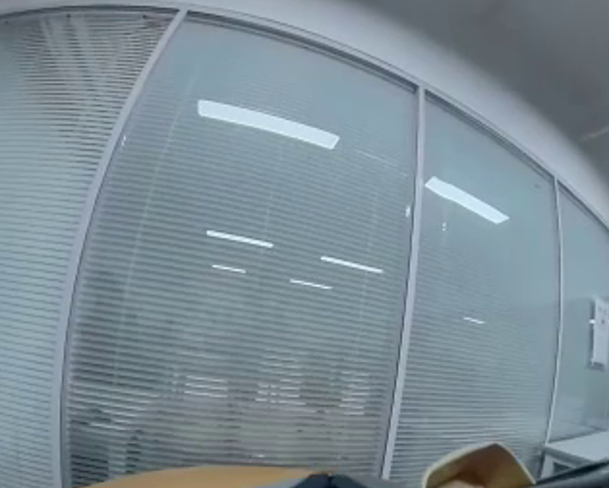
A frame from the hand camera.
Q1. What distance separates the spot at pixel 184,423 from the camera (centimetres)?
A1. Somewhere near 72.0 centimetres.

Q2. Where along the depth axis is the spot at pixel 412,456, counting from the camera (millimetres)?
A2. 848 millimetres from the camera.

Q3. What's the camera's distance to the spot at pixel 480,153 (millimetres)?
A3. The camera is 1391 millimetres from the spot at pixel 480,153.

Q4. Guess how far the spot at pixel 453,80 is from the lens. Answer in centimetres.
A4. About 152.3 centimetres from the camera.

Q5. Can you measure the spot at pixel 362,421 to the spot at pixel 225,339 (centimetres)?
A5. The distance is about 54.2 centimetres.

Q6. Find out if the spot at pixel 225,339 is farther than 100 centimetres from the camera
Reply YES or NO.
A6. NO

